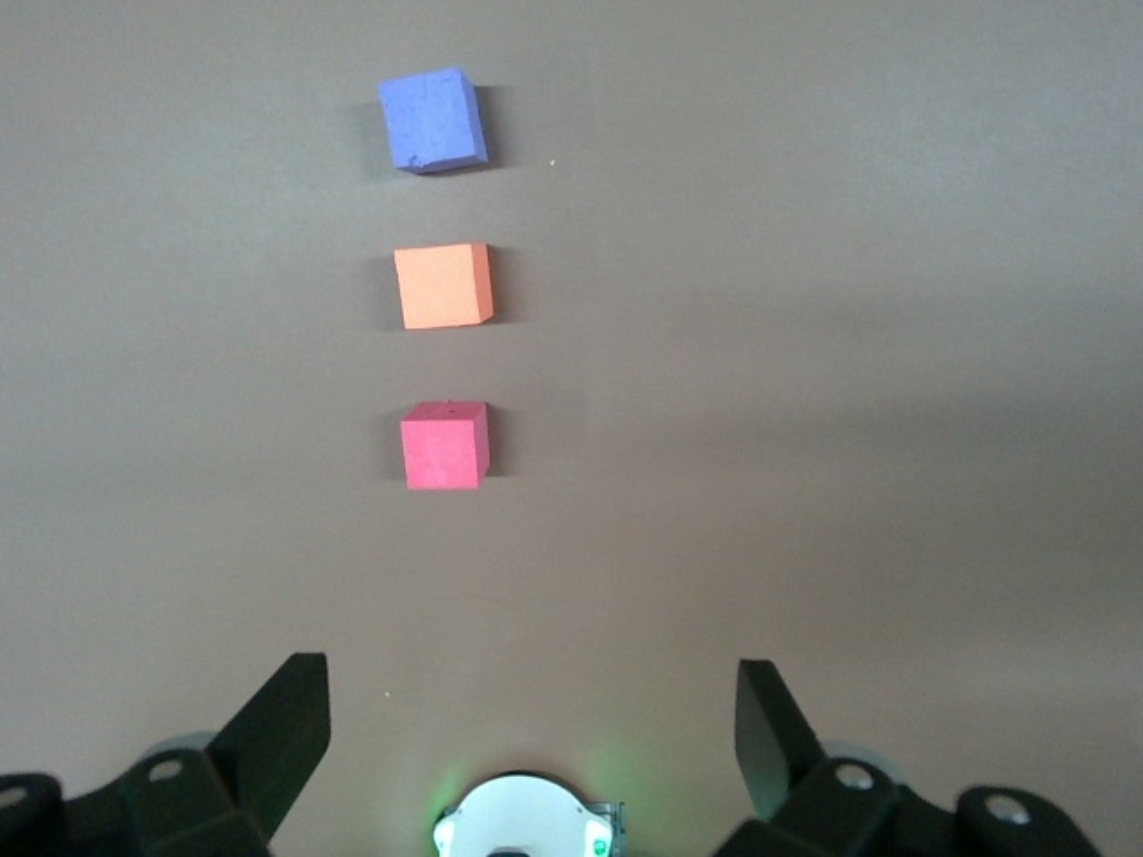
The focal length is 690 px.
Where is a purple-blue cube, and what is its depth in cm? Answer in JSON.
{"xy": [433, 122], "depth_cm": 49.3}
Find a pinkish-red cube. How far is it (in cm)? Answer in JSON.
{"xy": [443, 447], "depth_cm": 56.0}
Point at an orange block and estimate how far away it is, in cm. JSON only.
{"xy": [443, 286], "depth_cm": 51.9}
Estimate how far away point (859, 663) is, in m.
0.669
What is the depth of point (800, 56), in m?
0.523
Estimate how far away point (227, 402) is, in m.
0.615
